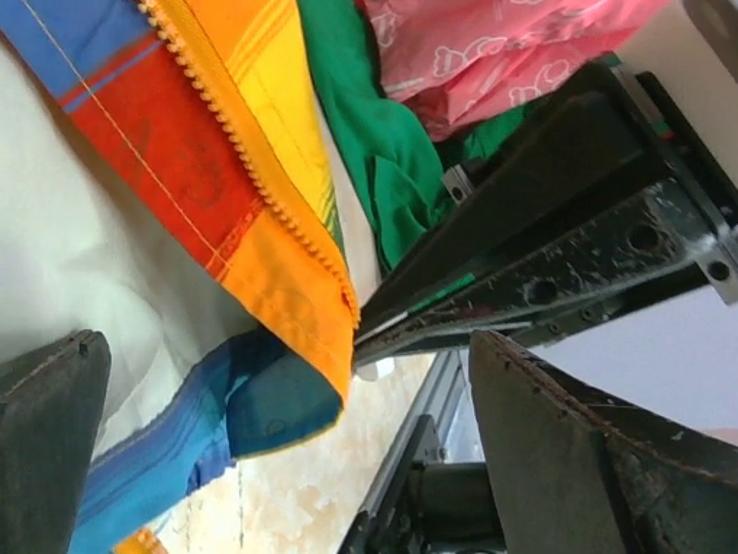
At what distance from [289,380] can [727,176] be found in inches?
5.36

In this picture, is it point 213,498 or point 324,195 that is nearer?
point 324,195

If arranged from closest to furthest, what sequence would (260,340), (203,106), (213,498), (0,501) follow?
1. (0,501)
2. (203,106)
3. (260,340)
4. (213,498)

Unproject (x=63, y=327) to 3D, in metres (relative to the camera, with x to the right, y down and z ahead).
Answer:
(-0.068, 0.011, 0.132)

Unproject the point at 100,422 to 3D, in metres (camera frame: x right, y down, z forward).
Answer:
(-0.063, 0.034, 0.141)

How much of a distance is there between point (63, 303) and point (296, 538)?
220 mm

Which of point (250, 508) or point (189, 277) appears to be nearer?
point (189, 277)

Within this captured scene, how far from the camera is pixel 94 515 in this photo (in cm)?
13.8

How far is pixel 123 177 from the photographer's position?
14.3 centimetres

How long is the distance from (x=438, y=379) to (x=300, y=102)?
0.520 metres

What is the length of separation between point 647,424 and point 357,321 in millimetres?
119

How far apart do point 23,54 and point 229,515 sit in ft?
0.665

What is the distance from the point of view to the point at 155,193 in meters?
0.149

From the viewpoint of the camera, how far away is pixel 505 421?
0.418 ft

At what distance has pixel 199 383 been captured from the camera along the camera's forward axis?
185mm

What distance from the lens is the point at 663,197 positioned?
0.561 feet

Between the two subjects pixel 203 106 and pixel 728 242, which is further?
pixel 728 242

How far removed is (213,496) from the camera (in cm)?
25.0

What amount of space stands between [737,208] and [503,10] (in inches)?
16.15

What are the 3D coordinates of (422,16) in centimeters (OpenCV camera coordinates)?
(4.6, -23.3, 56.6)

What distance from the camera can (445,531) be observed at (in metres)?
0.452

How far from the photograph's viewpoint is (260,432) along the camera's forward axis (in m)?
0.199

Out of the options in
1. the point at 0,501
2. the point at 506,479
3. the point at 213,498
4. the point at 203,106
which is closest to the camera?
the point at 0,501
